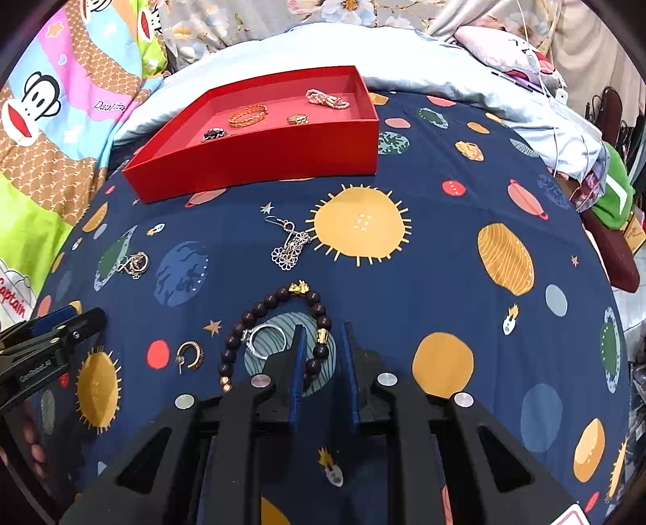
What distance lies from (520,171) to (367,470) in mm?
300

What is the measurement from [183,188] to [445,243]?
224 millimetres

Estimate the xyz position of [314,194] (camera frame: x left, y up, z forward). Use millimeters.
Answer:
(7, 59, 183)

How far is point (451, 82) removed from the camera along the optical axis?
28.4 cm

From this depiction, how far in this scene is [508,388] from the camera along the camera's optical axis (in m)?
0.097

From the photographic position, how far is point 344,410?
0.349ft

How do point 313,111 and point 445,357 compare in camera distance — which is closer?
point 445,357

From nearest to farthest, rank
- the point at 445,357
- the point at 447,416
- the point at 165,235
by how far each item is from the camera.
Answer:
the point at 447,416 → the point at 445,357 → the point at 165,235

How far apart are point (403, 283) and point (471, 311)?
0.144 feet

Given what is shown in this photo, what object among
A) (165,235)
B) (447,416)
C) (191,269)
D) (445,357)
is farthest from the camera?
(165,235)

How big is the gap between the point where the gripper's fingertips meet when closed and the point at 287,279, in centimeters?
4.4

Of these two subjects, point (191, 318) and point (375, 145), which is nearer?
point (191, 318)

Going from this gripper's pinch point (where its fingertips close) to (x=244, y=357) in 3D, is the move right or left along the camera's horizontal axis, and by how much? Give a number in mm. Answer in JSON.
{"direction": "left", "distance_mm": 44}

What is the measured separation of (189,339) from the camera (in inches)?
5.22

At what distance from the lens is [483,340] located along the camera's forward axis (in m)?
0.114

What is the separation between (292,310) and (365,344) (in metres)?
0.044

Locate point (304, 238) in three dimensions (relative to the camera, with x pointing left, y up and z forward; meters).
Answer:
(0.013, 0.022, 0.161)

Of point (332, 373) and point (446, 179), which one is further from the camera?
point (446, 179)

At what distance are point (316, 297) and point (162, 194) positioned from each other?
192 millimetres

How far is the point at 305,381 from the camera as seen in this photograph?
4.54 inches

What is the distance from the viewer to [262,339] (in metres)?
0.130

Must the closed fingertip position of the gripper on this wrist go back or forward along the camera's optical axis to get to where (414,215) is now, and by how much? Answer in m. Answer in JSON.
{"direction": "forward", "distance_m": 0.035}

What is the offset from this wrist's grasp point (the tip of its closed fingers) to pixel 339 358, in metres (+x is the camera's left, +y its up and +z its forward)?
(-0.006, -0.007, -0.009)

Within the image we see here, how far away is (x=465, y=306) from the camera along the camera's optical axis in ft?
0.414

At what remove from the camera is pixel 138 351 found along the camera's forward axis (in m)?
0.129

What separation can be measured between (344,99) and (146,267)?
324 millimetres

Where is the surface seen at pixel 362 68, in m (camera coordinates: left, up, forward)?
(-0.065, 0.348, 0.319)
